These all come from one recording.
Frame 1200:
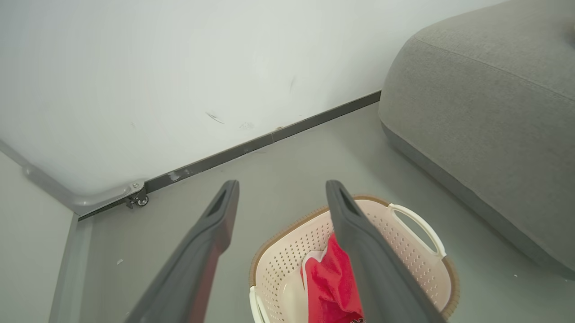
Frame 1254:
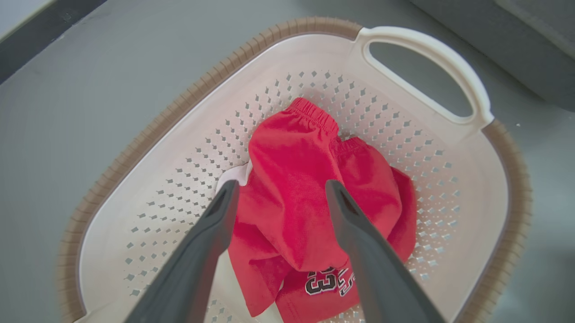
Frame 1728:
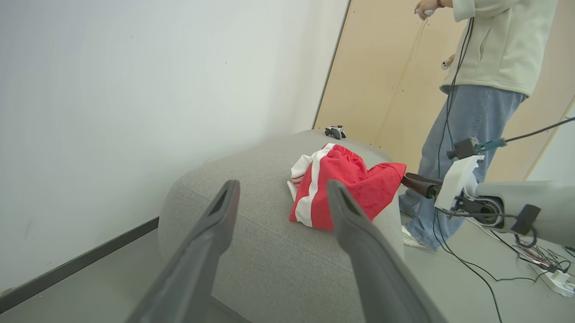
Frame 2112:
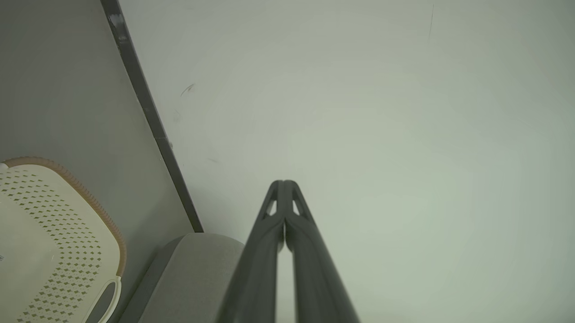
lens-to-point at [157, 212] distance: 836 millimeters.
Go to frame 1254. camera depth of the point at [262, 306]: 223 millimeters.
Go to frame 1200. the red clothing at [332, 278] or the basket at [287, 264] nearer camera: The red clothing.
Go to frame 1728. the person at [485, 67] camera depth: 749 millimeters.
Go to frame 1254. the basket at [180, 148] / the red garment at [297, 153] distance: 105 millimeters.
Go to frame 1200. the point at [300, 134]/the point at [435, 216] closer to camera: The point at [435, 216].
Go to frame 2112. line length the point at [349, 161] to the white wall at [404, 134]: 205 millimeters.
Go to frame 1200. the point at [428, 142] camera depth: 515 millimeters.
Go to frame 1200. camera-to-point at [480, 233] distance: 500 millimeters.
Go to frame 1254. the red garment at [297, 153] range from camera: 216 millimeters.
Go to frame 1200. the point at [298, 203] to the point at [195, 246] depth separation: 566 millimeters.
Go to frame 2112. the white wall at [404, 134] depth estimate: 756 millimeters.
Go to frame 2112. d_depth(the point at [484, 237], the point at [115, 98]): 334 millimeters.
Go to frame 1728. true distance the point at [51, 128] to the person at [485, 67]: 1272 millimeters.
